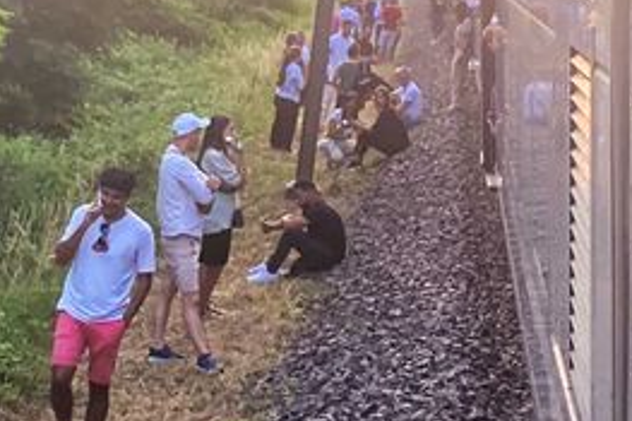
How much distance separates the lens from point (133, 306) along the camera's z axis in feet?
28.9

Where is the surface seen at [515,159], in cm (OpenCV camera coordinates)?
(126, -32, 1014)

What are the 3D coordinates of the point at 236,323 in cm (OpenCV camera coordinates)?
(-60, 86, 1205)

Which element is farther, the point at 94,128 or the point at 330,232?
the point at 94,128

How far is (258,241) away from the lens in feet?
50.5

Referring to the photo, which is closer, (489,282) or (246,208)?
(489,282)

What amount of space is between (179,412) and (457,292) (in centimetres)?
316

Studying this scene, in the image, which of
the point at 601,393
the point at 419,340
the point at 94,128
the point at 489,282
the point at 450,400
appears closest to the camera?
the point at 601,393

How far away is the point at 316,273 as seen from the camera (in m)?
13.3

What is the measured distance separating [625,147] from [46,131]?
66.8ft

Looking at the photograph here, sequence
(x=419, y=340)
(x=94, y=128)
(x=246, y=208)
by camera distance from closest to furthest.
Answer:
(x=419, y=340) → (x=246, y=208) → (x=94, y=128)

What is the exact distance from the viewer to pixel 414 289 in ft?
40.7

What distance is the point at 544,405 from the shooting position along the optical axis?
273 inches

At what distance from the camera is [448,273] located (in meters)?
13.0

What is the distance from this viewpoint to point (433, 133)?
22273 millimetres

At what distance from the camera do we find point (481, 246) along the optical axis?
1425 centimetres

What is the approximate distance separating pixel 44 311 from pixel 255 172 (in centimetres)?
789

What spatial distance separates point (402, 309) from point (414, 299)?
369mm

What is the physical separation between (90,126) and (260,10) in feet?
74.4

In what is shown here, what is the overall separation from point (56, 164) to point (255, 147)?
12.0 ft

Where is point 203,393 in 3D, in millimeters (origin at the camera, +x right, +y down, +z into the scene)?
(-714, 1155, 10055)

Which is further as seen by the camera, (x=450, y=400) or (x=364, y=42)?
(x=364, y=42)

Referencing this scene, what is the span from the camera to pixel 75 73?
80.7 feet
